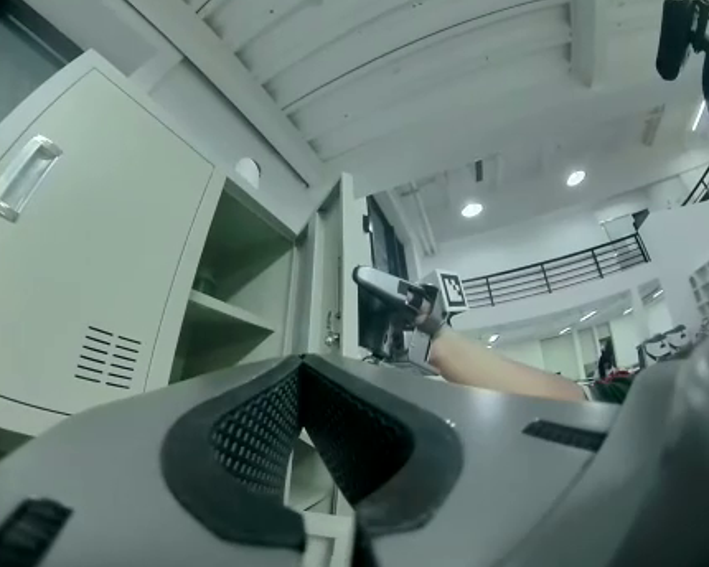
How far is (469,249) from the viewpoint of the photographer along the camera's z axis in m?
6.72

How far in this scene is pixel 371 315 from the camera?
14.68 inches

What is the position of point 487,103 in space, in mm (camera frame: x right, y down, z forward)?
(858, -1020, 1229)

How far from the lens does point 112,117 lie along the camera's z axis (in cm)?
18.6

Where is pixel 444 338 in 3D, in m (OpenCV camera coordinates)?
(0.130, 0.081, 0.368)

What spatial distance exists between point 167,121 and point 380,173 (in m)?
1.35

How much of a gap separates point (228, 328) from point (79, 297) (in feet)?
1.48

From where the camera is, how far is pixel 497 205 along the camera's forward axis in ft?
19.56

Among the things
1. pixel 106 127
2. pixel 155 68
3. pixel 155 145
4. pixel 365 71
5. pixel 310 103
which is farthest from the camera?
pixel 310 103

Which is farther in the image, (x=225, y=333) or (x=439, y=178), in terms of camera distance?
(x=439, y=178)

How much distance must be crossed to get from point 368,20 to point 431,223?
6.00m

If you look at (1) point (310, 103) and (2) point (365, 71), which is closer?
(2) point (365, 71)

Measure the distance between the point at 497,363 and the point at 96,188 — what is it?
0.61 m

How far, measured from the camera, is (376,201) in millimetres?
4985

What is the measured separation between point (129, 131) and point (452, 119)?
5.353 feet

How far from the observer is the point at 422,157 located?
4.489 feet

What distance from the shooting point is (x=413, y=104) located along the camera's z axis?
1273 millimetres

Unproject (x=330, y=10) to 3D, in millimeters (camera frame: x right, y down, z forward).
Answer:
(-28, -1248, 747)

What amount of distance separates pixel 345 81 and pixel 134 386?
1.54 m

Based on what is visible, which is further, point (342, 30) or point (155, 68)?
point (342, 30)

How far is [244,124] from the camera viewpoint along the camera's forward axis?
1089 millimetres

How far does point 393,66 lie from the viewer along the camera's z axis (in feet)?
3.46

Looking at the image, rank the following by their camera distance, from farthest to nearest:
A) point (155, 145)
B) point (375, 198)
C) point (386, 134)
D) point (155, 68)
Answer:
point (375, 198) → point (386, 134) → point (155, 68) → point (155, 145)
